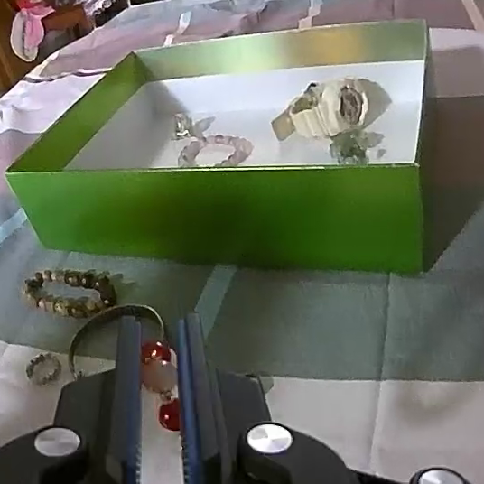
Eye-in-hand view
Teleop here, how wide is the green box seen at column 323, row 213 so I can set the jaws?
28.6 cm

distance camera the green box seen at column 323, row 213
28.4 cm

